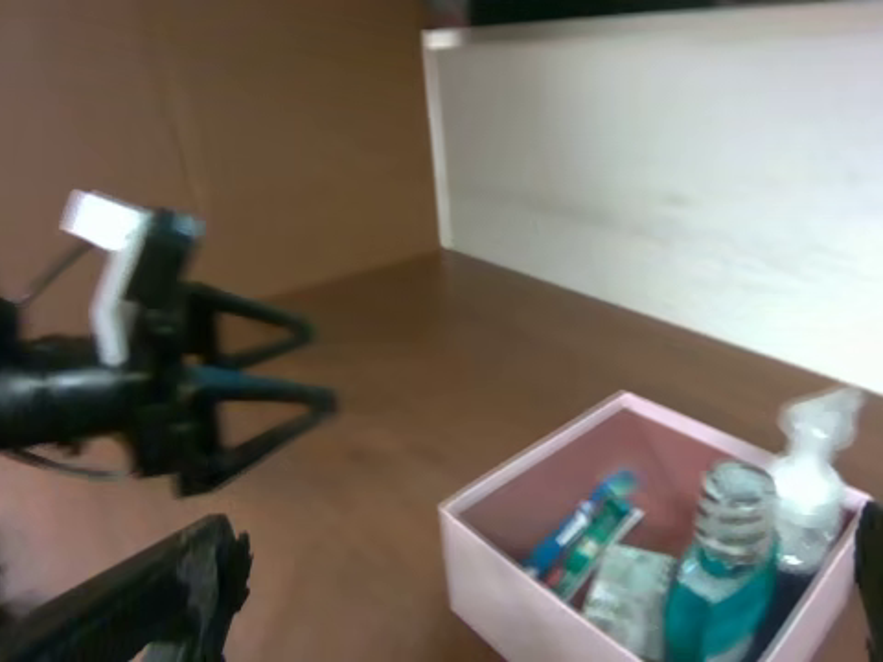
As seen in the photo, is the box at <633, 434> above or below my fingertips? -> above
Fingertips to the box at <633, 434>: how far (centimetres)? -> 40.9 cm
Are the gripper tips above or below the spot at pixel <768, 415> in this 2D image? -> below
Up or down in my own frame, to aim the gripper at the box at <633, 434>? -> down
